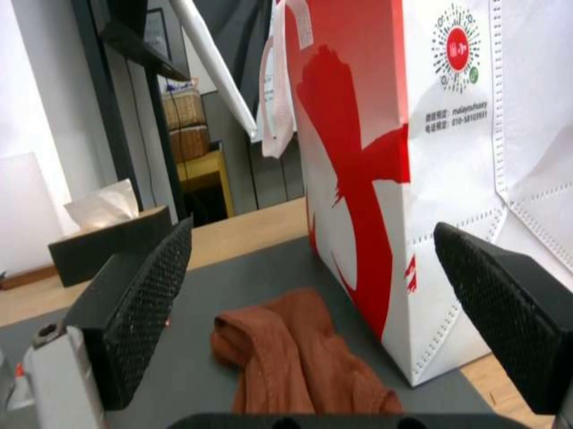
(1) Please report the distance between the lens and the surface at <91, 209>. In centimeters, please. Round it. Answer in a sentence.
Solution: Measured from the camera, the surface at <91, 209> is 63 cm away.
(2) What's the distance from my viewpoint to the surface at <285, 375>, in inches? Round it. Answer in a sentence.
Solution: The surface at <285, 375> lies at roughly 10 in from the camera.
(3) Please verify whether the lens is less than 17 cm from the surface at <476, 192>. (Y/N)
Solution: N.
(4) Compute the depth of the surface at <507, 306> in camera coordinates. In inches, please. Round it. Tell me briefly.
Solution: The depth of the surface at <507, 306> is 3 in.
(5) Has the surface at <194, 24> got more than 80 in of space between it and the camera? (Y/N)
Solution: N.
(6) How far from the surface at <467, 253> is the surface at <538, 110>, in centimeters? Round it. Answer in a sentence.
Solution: The segment joining the surface at <538, 110> and the surface at <467, 253> has a length of 19 cm.
